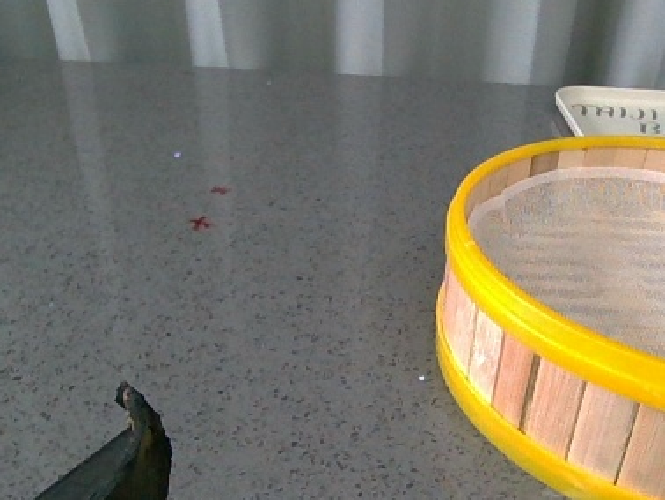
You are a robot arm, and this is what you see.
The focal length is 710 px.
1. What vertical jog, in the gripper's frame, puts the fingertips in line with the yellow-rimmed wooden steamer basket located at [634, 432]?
down by 0.083 metres
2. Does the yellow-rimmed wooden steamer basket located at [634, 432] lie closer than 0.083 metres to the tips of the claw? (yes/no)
no
